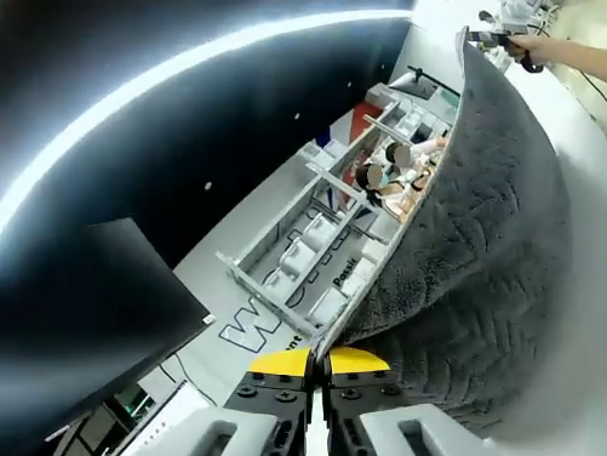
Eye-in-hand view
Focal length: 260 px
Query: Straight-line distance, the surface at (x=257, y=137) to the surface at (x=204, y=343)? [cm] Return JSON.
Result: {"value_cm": 245}
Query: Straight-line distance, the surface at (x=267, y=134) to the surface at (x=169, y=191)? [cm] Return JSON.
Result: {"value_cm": 144}
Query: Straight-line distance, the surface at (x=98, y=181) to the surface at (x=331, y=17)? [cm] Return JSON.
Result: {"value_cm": 278}
